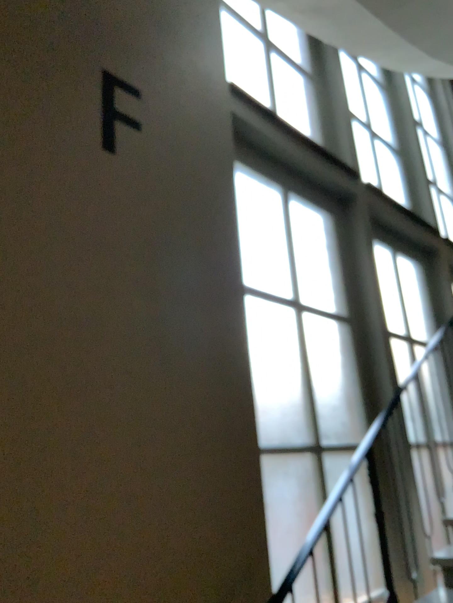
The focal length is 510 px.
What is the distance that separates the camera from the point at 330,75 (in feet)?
14.1

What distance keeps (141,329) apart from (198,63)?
159cm

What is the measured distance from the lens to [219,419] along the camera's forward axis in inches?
83.9

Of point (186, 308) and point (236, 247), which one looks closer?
point (186, 308)

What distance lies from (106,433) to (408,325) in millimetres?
3422

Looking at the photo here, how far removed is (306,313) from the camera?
3521mm

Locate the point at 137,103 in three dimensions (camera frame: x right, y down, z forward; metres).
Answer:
(-0.39, -0.85, 2.28)

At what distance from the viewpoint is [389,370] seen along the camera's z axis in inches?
144

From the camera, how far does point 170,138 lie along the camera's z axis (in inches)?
94.1

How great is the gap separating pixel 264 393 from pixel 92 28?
1995 millimetres

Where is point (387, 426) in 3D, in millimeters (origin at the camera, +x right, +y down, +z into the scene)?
(1033, 841, 3295)

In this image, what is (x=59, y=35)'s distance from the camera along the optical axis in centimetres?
203

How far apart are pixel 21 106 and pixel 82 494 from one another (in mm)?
1329

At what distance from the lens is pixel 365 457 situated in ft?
8.64

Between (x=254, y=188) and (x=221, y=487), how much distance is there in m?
1.96

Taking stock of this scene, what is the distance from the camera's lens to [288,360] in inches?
122

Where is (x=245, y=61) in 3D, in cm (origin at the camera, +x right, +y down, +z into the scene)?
(14, -166, 364)

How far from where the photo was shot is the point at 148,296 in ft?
6.63

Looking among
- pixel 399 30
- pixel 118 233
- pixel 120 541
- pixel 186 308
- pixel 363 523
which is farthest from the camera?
pixel 399 30

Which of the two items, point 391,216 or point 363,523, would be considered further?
point 391,216

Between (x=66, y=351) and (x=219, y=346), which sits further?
(x=219, y=346)

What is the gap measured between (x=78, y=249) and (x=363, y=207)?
291 centimetres

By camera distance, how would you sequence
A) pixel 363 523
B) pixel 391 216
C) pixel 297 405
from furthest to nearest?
pixel 391 216 → pixel 297 405 → pixel 363 523
